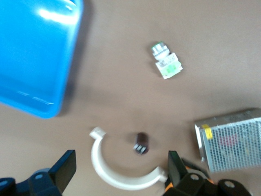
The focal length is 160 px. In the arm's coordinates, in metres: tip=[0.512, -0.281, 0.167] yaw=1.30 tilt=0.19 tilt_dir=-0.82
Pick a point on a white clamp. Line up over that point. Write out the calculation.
White clamp: pixel (111, 177)
Going straight down, the gripper lands at: (135, 108)
Offset right in the image ≈ -0.058 m
Offset up in the image ≈ -0.169 m
Image right, in the arm's axes = (cos(yaw), sin(yaw)) = (cos(1.30), sin(1.30)) = (0.267, 0.964)
Image up, in the arm's axes = (-sin(yaw), cos(yaw)) = (-0.964, 0.267)
Move = offset right × image right + offset up × image up = -0.058 × (0.267, 0.964) + (-0.169) × (-0.964, 0.267) = (0.147, -0.101) m
Target = tip + move = (0.512, -0.281) + (0.147, -0.101) = (0.659, -0.382) m
Length of the move = √(0.147² + (-0.101)²) = 0.178 m
Lined up to begin with (within 0.02 m)? 0.178 ≥ 0.02, so no
